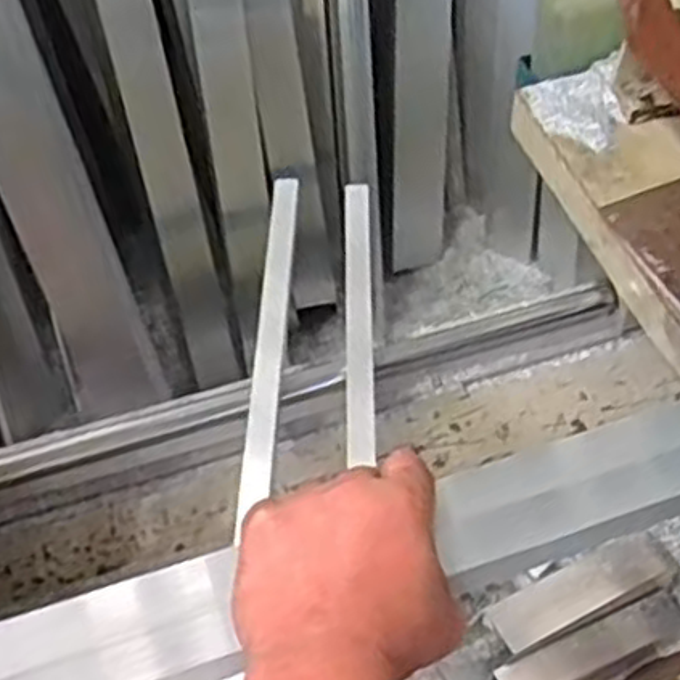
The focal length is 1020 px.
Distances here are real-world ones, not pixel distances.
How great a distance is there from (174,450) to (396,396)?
0.725ft

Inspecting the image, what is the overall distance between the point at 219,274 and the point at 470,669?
804 mm

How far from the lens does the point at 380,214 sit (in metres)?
1.612

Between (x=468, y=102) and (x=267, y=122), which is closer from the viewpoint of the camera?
(x=267, y=122)

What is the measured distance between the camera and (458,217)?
1826 millimetres

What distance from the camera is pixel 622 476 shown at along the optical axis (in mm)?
578

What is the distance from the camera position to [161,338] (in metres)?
1.710

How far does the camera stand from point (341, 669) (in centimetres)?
39.5

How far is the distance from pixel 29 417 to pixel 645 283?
3.185ft

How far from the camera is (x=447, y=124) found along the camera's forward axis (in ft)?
5.667

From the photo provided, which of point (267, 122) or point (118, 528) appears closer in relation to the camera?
point (118, 528)

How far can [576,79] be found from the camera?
3.645 feet

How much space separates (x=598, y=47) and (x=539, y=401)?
40.3 cm

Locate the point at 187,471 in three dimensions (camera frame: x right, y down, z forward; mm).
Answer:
(-144, 125, 997)

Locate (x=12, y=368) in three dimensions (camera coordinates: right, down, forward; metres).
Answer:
(-0.467, 0.040, 1.520)

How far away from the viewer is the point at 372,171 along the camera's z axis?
1.515 meters

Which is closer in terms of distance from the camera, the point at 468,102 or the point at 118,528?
the point at 118,528

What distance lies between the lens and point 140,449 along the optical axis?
99.1cm

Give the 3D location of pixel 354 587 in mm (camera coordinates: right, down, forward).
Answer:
(7, 103, 431)

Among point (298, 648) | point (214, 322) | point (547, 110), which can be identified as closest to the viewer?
point (298, 648)

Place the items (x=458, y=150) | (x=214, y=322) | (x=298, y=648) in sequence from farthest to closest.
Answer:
1. (x=458, y=150)
2. (x=214, y=322)
3. (x=298, y=648)

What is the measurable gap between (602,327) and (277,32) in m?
0.651

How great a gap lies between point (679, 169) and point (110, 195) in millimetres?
954
